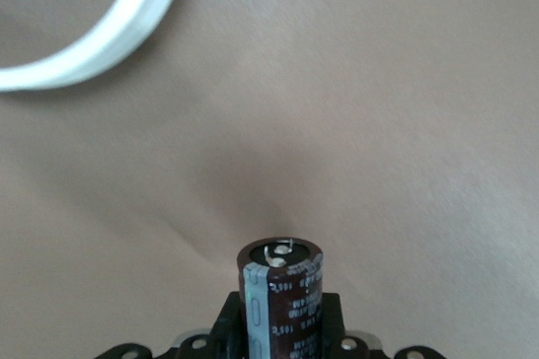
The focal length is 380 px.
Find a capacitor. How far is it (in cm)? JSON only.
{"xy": [278, 267], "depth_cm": 12.3}
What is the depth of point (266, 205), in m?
0.187
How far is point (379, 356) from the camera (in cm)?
12.0
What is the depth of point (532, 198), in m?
0.183
